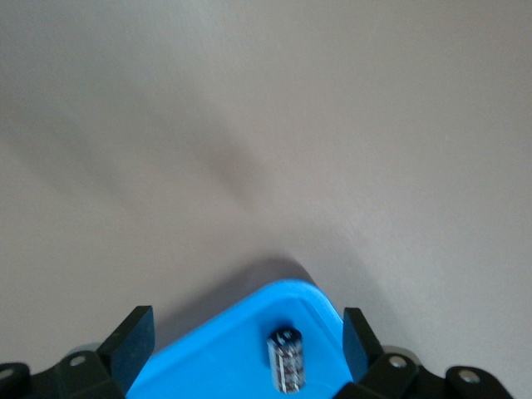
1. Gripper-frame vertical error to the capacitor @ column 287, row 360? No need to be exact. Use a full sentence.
The TCP, moving up or down in the gripper frame to center on the capacitor @ column 287, row 360, needs to go 8 cm down.
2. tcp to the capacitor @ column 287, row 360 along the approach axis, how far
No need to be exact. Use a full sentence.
Ignoring sideways offset, the capacitor @ column 287, row 360 is ahead of the fingertips along the approach axis by 9 cm.
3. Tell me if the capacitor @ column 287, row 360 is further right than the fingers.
Yes
